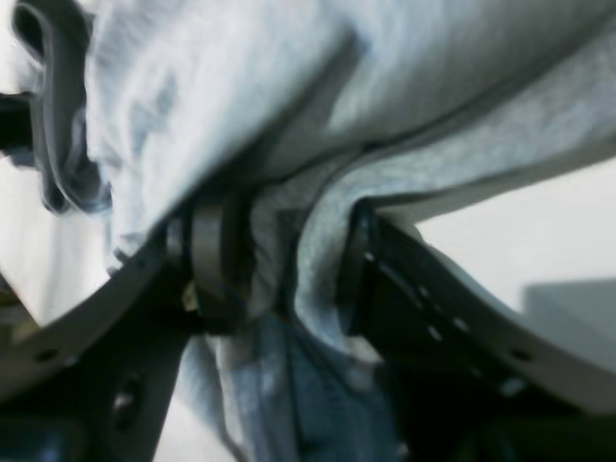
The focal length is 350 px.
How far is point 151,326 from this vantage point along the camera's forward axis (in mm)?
75

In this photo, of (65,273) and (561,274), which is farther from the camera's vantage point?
(65,273)

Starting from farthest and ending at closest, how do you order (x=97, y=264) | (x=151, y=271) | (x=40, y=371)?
(x=97, y=264) > (x=151, y=271) > (x=40, y=371)

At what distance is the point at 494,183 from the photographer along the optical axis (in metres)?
0.093

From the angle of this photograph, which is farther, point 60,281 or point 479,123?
point 60,281

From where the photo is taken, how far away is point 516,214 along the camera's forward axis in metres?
0.096

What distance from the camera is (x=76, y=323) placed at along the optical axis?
0.064 meters

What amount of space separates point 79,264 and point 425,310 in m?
0.330

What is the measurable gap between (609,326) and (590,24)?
7.1 centimetres

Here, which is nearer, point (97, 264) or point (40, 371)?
point (40, 371)

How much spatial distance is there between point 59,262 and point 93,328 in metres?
0.346

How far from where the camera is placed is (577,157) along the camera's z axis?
8.2 centimetres

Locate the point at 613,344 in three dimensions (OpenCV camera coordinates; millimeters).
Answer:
(75, 28, 87)

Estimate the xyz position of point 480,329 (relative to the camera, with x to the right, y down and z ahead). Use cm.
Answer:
(3.0, 1.7, 6.1)

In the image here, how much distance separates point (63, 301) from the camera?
0.337 meters

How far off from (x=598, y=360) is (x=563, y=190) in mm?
44

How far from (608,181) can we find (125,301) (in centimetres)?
11.2

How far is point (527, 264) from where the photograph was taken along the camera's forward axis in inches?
3.84

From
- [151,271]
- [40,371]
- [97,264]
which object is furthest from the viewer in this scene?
[97,264]

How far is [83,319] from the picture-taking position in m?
0.065

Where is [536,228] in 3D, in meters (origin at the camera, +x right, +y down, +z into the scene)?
(0.062, -0.001, 0.096)

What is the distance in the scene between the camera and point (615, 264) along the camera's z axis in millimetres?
86

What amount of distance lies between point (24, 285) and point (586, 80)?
538 millimetres
